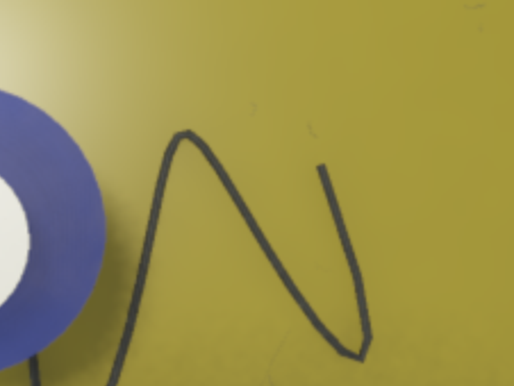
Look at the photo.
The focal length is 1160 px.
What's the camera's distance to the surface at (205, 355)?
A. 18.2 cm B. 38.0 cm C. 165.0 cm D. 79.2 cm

B

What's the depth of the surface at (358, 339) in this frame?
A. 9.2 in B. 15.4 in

B

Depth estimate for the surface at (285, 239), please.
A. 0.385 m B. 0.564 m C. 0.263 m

A

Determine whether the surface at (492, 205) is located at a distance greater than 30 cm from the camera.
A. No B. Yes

B

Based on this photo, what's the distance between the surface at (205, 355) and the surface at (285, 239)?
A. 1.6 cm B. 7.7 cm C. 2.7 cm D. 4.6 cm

D

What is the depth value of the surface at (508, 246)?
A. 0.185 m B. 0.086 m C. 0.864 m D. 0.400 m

D

